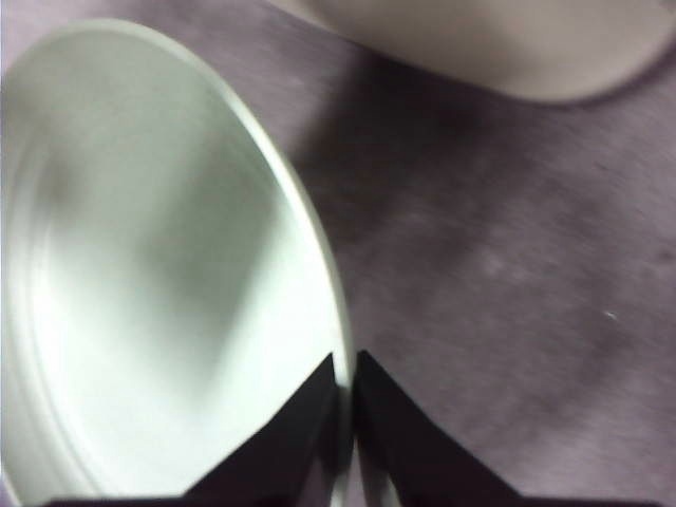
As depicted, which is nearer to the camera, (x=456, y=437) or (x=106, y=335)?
(x=106, y=335)

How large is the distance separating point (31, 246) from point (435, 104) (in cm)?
19.6

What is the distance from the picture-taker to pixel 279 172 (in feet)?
0.34

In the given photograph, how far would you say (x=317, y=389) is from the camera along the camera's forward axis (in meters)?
0.10

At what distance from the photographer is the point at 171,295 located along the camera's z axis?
17.1 cm

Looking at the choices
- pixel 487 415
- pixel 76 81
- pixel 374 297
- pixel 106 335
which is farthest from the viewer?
pixel 374 297

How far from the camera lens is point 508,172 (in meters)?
0.22

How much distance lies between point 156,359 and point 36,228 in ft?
0.24

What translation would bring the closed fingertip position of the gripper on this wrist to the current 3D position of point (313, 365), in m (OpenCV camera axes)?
(-0.011, 0.004, 0.015)

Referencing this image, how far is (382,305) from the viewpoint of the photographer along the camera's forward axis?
241mm

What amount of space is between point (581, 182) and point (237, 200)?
0.15 meters

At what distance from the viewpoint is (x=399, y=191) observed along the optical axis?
0.25 m

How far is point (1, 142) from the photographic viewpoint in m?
0.17

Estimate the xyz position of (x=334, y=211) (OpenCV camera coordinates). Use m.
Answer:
(-0.007, -0.022, 0.262)

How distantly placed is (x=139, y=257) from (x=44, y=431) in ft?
0.28

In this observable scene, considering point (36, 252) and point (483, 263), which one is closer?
point (36, 252)

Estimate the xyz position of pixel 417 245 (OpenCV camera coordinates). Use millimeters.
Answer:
(36, -3, 238)

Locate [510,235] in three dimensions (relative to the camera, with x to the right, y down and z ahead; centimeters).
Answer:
(7.5, -0.8, 21.8)

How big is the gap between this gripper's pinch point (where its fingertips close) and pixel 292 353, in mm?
27

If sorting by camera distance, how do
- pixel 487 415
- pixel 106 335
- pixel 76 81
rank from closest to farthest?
1. pixel 76 81
2. pixel 106 335
3. pixel 487 415

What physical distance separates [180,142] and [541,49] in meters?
0.14

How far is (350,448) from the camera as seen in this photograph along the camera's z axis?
106 mm

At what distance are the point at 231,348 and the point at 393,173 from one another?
13.3cm

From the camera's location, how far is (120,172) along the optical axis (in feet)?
0.57

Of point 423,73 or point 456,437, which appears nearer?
point 456,437

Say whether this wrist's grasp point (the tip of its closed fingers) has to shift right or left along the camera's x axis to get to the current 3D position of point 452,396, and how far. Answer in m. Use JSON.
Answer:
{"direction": "right", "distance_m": 0.047}

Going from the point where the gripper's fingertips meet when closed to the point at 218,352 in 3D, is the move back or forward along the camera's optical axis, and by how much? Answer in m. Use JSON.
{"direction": "forward", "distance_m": 0.038}
